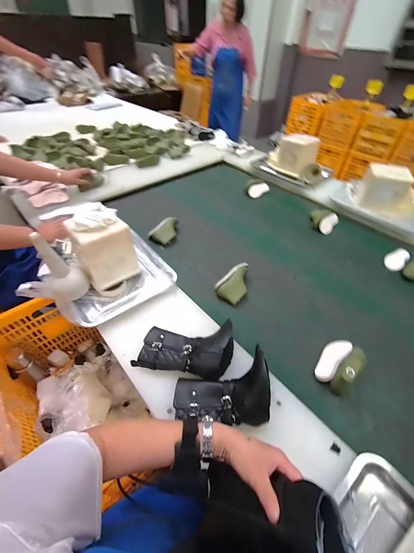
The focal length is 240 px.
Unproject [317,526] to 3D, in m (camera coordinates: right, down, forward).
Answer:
(0.107, 0.242, 0.232)

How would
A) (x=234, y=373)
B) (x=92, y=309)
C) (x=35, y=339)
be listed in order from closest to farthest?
(x=234, y=373)
(x=92, y=309)
(x=35, y=339)

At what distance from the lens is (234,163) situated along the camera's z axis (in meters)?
1.464

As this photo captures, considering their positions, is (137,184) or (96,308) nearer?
(96,308)

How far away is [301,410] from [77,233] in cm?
66.2

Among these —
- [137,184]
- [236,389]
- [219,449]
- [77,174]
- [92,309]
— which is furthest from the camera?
[137,184]

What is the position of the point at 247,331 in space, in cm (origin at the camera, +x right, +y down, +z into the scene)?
(11.5, 15.5, 67.5)

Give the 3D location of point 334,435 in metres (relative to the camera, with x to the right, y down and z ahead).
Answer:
(0.251, 0.312, 0.471)

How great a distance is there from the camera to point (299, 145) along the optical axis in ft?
3.851

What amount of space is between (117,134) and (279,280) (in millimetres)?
1452

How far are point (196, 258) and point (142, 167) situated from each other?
76.3 cm

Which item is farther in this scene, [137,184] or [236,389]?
[137,184]

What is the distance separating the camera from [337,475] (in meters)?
0.413

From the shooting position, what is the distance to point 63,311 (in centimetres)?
65.0

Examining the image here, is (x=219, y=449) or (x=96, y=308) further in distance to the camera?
(x=96, y=308)

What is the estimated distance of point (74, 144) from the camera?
1438 millimetres

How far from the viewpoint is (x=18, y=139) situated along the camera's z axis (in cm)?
195.0

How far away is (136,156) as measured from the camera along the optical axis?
1.398m

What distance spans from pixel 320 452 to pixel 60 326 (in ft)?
2.995

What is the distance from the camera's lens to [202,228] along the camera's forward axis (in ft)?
3.263

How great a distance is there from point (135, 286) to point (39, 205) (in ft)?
2.178

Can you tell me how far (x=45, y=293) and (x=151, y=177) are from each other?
0.891m

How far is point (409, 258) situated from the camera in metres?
0.874
